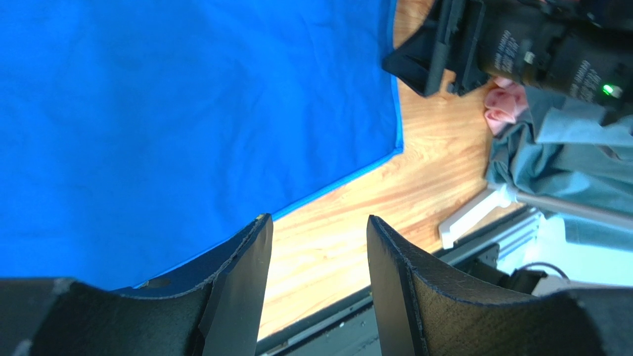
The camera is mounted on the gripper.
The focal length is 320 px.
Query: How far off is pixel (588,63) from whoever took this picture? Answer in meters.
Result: I'd estimate 0.216 meters.
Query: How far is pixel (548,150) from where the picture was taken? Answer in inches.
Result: Maybe 19.9 inches.
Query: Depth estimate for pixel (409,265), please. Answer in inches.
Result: Close to 3.5 inches.
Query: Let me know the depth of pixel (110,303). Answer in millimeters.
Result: Estimated at 40 millimeters.
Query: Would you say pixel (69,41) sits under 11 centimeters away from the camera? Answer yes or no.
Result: no
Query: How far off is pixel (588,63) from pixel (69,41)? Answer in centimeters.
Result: I'd say 35.0 centimeters.
